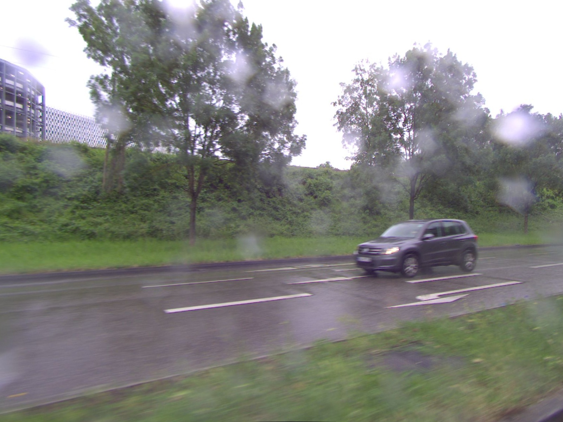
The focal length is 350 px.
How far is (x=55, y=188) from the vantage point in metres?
19.9

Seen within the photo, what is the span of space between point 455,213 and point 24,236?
3389 centimetres

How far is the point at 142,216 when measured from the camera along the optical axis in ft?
65.9

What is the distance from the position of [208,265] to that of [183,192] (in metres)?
12.5

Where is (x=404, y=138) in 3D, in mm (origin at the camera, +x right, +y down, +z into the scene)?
(7203, -4066, 20028)

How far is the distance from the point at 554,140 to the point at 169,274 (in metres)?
31.3

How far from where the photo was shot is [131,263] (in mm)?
11414

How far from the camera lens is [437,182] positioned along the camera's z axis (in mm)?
20448

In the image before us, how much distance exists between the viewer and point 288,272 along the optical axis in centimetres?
1447

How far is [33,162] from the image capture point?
69.1 ft

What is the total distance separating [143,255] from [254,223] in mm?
9850

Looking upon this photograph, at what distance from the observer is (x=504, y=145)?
28907 mm

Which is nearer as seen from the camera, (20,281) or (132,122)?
(20,281)

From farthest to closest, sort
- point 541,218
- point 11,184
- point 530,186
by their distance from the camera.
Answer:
point 541,218
point 530,186
point 11,184

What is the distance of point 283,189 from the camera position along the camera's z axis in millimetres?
28064

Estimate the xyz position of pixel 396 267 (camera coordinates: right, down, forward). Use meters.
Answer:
(3.56, 1.67, 10.58)

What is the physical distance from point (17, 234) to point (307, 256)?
12.7 meters

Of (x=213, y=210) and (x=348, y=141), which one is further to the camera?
(x=348, y=141)

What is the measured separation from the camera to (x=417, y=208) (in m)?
31.8

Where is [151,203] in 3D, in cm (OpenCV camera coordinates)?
(-793, -41, 2147)

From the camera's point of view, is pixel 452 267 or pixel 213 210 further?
pixel 213 210

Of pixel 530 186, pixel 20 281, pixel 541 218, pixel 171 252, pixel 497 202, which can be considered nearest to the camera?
pixel 20 281

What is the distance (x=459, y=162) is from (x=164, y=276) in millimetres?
17922
